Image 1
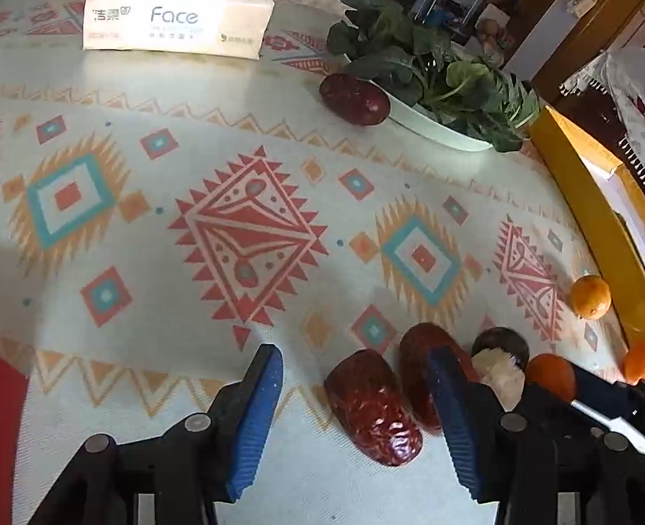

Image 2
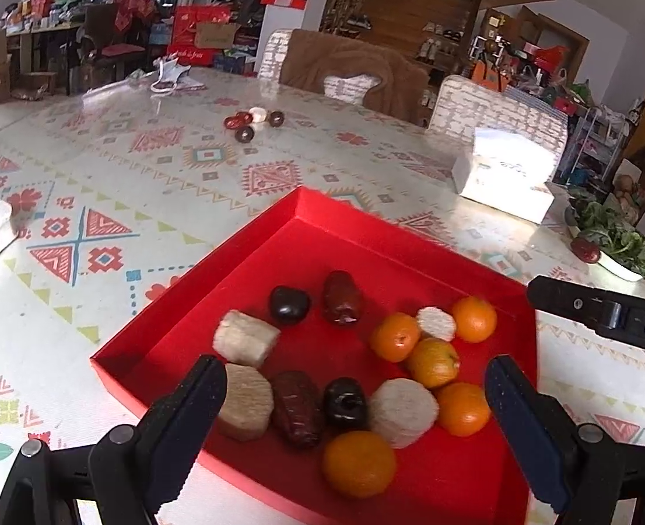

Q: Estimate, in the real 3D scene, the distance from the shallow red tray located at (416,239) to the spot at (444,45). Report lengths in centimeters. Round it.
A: 359
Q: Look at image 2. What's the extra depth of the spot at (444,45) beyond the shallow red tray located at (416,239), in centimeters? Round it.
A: 266
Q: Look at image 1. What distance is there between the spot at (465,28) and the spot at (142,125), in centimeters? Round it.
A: 381
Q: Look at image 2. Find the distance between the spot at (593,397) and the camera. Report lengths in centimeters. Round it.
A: 23
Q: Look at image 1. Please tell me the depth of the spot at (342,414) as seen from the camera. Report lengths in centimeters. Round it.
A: 12
